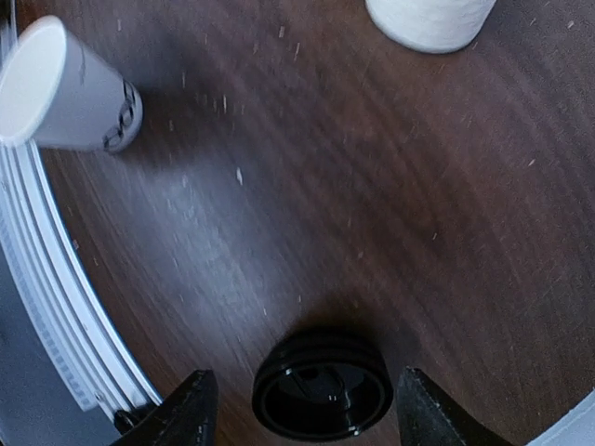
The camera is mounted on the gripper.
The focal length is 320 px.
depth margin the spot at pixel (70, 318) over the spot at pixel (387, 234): 1.4 inches
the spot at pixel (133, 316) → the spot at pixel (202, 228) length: 4.3 inches
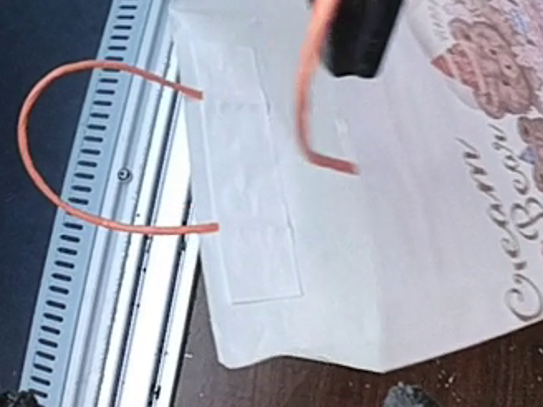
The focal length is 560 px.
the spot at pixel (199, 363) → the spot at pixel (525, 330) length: 9.9 inches
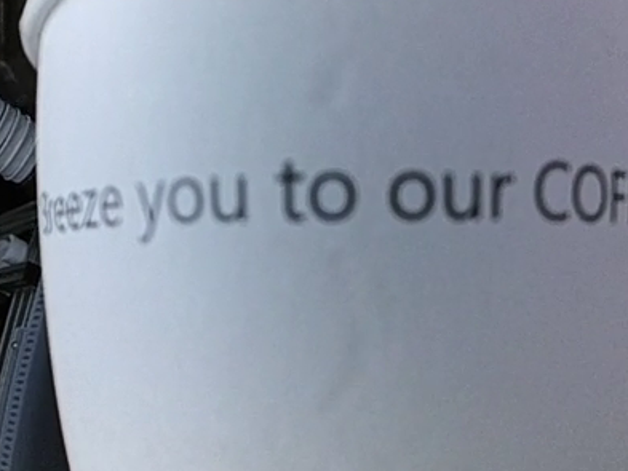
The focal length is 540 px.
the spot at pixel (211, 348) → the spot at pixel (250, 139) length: 0.6 inches
